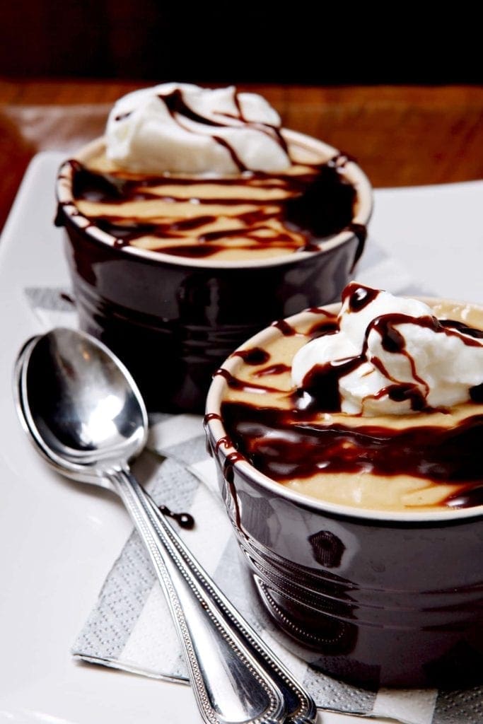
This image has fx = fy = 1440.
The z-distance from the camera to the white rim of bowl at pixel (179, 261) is 406 mm.
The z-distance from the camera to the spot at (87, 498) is 401 mm.
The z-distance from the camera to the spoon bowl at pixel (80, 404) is 418 mm.
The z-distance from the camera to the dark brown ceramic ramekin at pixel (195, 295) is 412 mm.
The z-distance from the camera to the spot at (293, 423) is 344 mm.
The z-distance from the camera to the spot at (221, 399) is 357 mm.
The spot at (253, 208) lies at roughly 436 mm from the camera.
